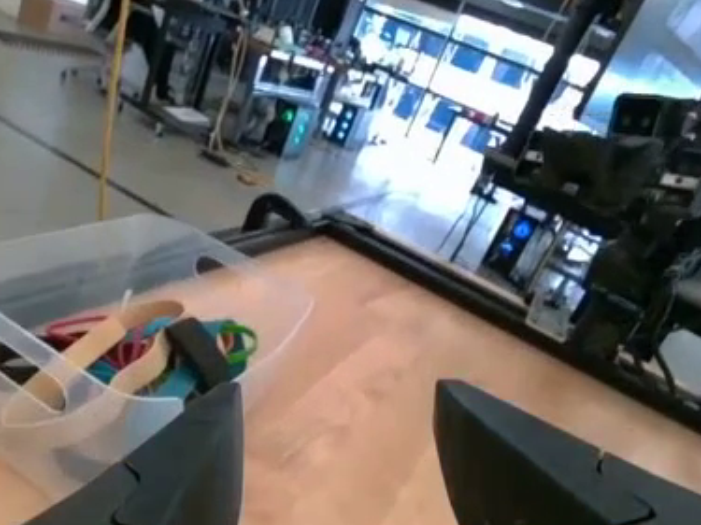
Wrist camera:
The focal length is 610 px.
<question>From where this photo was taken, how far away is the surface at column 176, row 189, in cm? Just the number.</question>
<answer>315.6</answer>
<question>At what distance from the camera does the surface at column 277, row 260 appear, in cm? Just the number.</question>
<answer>67.3</answer>
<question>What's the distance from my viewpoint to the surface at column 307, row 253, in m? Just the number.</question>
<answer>0.729</answer>
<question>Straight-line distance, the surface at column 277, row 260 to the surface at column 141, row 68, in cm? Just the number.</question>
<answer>408.8</answer>
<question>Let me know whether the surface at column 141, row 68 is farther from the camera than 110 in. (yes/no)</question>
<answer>yes</answer>
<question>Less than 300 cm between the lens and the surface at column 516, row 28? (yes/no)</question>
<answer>no</answer>
